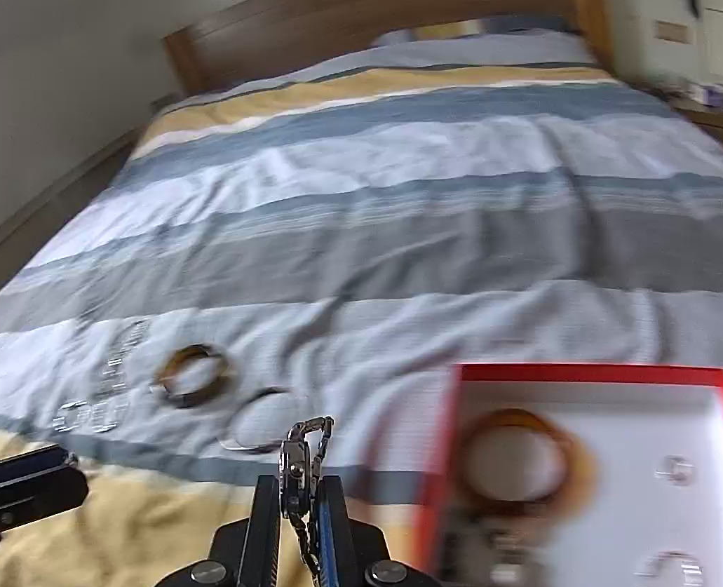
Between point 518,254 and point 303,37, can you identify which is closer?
point 518,254

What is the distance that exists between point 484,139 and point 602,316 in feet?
1.549

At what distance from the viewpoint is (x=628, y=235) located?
0.402 m

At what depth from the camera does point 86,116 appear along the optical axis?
1727 millimetres

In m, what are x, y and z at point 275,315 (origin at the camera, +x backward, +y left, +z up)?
(-0.426, 0.085, -0.021)

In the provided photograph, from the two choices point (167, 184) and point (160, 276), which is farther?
point (167, 184)

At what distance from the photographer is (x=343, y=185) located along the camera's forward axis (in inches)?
26.14

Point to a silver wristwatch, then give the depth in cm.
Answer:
(303, 471), 11.1 cm

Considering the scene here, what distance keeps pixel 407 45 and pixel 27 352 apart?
1450 millimetres

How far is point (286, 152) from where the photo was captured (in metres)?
0.894

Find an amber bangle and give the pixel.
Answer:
(520, 464)

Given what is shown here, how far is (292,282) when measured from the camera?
1.539 ft

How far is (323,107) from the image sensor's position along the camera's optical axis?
47.63 inches

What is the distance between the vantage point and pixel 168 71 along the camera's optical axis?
1.798 metres

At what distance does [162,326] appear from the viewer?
46.1 centimetres

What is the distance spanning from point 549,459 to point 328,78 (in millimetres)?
1400

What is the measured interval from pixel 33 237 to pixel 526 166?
182.2 centimetres

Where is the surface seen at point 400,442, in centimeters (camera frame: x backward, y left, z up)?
(-27.7, -2.7, -9.9)

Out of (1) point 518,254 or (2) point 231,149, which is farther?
(2) point 231,149
